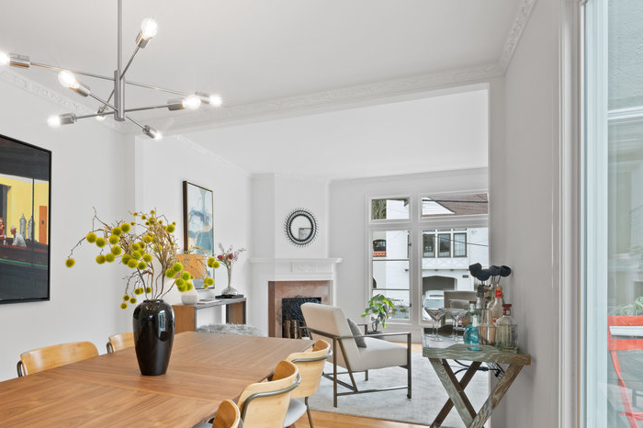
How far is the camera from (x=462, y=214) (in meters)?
7.22

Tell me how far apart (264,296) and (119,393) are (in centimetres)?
503

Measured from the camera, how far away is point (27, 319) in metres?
2.64

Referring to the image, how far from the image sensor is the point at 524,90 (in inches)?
105

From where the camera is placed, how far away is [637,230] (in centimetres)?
139

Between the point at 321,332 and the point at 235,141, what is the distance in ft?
7.87

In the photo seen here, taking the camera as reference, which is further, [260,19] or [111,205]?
[111,205]

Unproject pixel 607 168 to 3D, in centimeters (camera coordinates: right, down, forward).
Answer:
(87, -12, 165)

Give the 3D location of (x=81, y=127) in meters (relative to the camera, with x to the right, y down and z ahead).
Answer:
(-1.93, -0.70, 3.31)

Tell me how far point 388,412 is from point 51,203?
308 centimetres

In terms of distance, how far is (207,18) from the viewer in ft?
8.05

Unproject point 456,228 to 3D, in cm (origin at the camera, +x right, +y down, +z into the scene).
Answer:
(192, 28, 723)

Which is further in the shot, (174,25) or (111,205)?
(111,205)

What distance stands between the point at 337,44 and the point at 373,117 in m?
1.66

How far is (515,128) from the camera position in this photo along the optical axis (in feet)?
9.33

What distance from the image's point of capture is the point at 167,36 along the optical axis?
2.57m

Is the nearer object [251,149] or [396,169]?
[251,149]

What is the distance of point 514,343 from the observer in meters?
2.48

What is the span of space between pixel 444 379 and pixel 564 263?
883 mm

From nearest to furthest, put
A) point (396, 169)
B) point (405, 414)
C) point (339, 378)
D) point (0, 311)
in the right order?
point (0, 311)
point (405, 414)
point (339, 378)
point (396, 169)

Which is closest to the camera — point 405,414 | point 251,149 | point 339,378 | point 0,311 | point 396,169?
point 0,311

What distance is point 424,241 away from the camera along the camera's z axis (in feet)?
23.9

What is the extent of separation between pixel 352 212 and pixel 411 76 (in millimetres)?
4130
